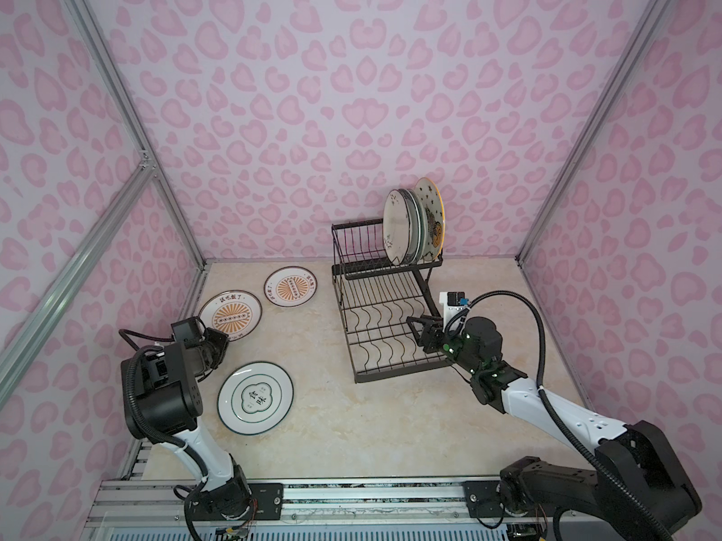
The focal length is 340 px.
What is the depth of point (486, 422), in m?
0.859
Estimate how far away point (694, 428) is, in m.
0.669
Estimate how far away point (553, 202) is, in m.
1.055
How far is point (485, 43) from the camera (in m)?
0.776
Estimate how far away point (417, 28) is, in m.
0.755
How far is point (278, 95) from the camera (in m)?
0.853
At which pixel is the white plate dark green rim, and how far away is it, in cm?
(414, 208), 80.9 cm
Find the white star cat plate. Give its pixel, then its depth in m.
(429, 190), 0.877 m
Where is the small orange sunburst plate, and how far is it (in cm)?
(288, 285), 115.2 cm
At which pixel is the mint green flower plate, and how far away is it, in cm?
(423, 249), 83.6 cm
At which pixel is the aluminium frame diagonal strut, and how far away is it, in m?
(4, 371), 0.530 m
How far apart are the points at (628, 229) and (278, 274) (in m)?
0.984
